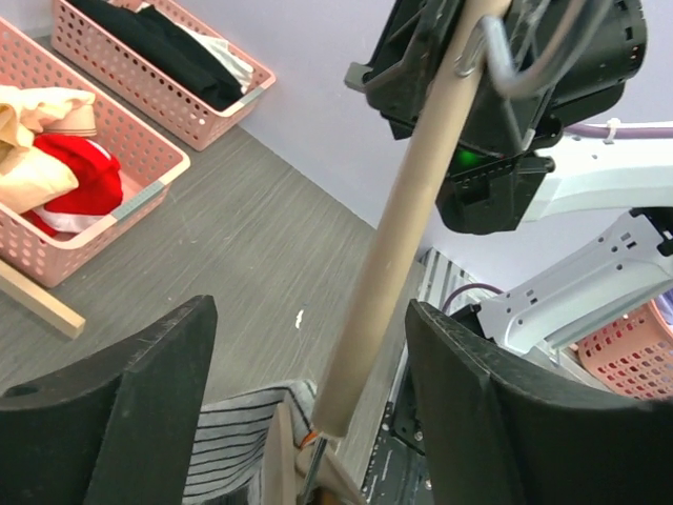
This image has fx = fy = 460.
For this photo, is the spot at pixel x=244, y=122 or the spot at pixel x=69, y=326 closer to the camera? Reply in plain English.
It looks like the spot at pixel x=69, y=326 is nearer.
What's the z-distance of the spot at pixel x=364, y=331 from the camera in meters? Reply in plain English.
It's about 0.109 m away.
Estimate the distance from the camera to the spot at pixel x=28, y=386. Report lengths in meters. Reply in plain English.
Looks like 0.074 m.
what is distance of the spot at pixel x=270, y=55 to the camera
Report lengths in meters. Reply in plain English.
Its depth is about 0.771 m.
Compare the depth of the spot at pixel x=18, y=154 and the spot at pixel x=210, y=194; which is closer to the camera? Reply in plain English.
The spot at pixel x=18, y=154 is the nearer one.
Between the spot at pixel x=244, y=122 and the spot at pixel x=210, y=194, what's the distance in meters? Reply in plain English.
0.258 m or so.
